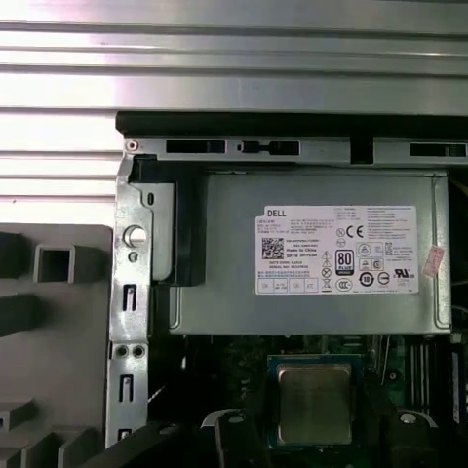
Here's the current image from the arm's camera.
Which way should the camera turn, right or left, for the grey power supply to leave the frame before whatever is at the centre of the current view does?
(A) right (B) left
(B)
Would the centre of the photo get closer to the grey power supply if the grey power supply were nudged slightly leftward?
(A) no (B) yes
(B)
